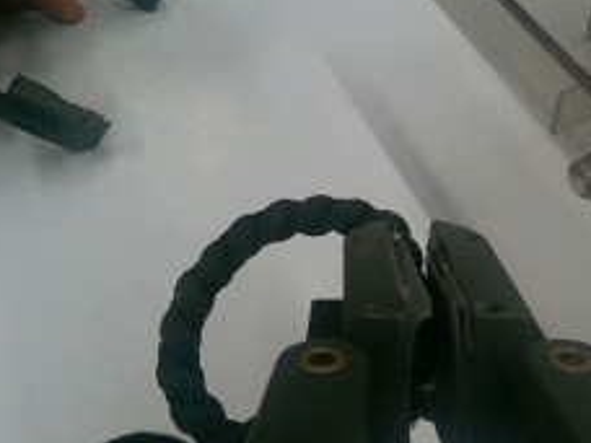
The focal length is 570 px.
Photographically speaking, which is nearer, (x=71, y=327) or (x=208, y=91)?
(x=71, y=327)

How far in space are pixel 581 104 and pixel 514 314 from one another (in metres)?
0.083

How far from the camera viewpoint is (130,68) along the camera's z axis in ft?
0.972

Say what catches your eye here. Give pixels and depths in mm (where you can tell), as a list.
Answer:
- white table (9, 356): 220 mm
- black twisted rope ring (203, 304)

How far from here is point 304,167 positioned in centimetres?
24.3

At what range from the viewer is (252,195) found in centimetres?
24.1

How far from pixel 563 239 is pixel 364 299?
0.500 feet

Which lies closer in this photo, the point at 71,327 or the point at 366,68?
the point at 71,327

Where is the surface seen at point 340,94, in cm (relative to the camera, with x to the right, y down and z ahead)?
(2.2, -5.9, 26.2)

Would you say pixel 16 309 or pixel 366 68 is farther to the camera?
pixel 366 68

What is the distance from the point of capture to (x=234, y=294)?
0.217m

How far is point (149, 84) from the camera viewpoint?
0.944 ft

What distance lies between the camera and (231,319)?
0.212m

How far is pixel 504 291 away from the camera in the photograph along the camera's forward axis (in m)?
0.080

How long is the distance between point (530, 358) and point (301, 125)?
19.9cm

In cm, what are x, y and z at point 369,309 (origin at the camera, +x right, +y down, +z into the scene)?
(1.1, 1.3, 7.9)

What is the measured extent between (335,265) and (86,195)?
0.116 m

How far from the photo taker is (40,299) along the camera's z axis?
0.231 meters
